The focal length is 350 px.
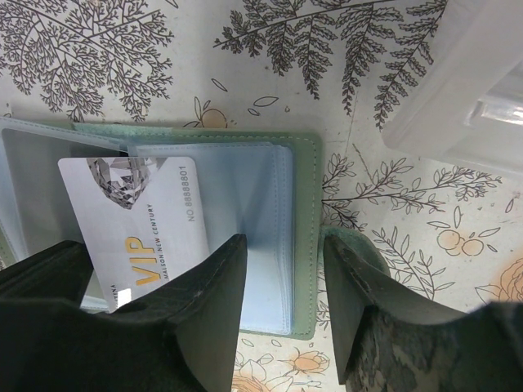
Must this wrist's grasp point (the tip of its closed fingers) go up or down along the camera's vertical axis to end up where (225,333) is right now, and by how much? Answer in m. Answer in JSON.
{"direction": "down", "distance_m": 0.018}

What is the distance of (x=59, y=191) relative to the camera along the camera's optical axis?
6.23 inches

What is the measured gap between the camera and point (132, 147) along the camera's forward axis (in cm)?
14.3

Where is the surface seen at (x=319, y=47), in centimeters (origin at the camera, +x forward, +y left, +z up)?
(11.8, -2.0, 5.0)

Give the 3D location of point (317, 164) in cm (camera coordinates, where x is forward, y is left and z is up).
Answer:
(13.4, -2.2, 1.2)

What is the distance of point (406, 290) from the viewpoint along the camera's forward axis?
0.280 ft

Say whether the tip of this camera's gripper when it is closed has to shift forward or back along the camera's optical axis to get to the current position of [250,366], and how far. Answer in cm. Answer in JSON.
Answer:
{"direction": "forward", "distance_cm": 4.6}

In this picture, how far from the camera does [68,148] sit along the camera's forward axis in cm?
15.0

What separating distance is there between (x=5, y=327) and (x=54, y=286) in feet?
0.444

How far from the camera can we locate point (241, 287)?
129 mm

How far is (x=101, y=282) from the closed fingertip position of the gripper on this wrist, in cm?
8.9

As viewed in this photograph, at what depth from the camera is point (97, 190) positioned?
146mm

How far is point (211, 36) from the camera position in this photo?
0.124 m

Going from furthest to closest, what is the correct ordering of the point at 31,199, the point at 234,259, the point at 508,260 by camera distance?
the point at 31,199
the point at 508,260
the point at 234,259

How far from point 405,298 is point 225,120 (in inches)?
3.60

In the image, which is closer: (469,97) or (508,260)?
(469,97)

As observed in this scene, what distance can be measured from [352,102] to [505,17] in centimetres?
7.5

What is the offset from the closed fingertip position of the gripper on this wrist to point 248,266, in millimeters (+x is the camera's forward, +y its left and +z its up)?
(10, 16, -12)

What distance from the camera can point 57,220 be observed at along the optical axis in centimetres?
16.5

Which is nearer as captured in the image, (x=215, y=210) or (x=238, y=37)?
(x=238, y=37)

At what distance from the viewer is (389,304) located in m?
0.075

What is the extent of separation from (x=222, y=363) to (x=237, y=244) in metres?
0.043

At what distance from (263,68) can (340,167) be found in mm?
46

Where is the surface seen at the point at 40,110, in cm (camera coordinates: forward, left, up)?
(15.2, 9.1, 3.5)

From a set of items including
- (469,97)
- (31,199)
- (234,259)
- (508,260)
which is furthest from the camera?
(31,199)

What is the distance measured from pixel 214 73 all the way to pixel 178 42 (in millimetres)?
16

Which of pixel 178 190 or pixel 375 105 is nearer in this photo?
pixel 375 105
